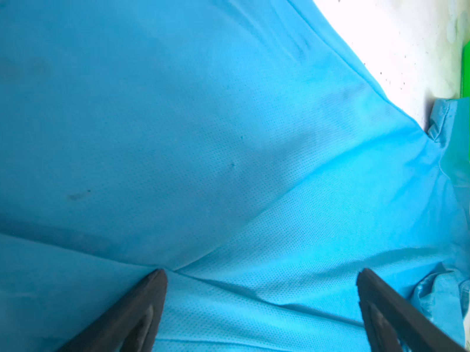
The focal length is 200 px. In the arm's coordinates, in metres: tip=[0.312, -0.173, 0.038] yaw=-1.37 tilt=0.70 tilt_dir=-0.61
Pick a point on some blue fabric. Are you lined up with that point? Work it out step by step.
Blue fabric: pixel (201, 143)
Going straight down, the gripper lands at: (235, 260)
Offset right in the image: about -0.021 m
Offset up in the image: about 0.063 m
Image right, in the arm's axes = (cos(yaw), sin(yaw)) = (cos(-1.37), sin(-1.37)) = (0.199, -0.980)
Image up, in the arm's axes = (-sin(yaw), cos(yaw)) = (0.980, 0.199)
Move = offset right * image right + offset up * image up = -0.021 * (0.199, -0.980) + 0.063 * (0.980, 0.199) = (0.058, 0.033) m
Target = tip + move = (0.312, -0.173) + (0.058, 0.033) = (0.370, -0.140) m
Distance to move = sqrt(0.058^2 + 0.033^2) = 0.067 m
Lined up (within 0.02 m)? 0.067 >= 0.02, so no
